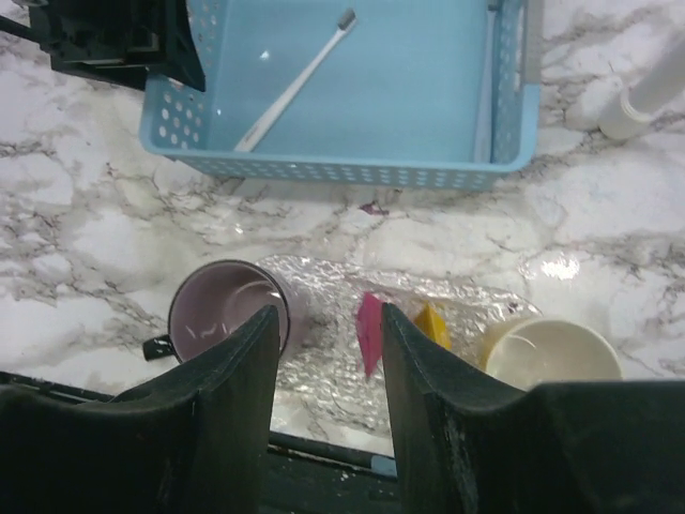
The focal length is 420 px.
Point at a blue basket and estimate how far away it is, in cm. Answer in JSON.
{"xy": [424, 101], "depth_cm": 38.4}
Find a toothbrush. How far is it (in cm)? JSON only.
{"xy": [258, 131], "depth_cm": 40.2}
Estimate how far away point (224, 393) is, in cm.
8.2
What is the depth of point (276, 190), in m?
0.394
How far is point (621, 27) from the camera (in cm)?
37.1
